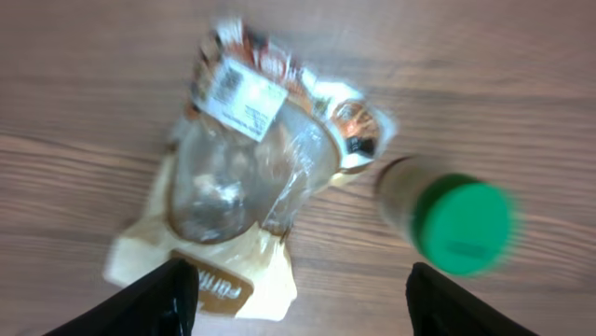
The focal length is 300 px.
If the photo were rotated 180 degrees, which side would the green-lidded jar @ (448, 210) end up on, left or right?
Left.
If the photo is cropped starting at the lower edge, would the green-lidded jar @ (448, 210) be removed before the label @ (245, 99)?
Yes.
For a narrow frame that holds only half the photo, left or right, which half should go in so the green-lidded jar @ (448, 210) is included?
Right.
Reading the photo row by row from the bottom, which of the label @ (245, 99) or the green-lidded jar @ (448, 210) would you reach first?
The green-lidded jar.
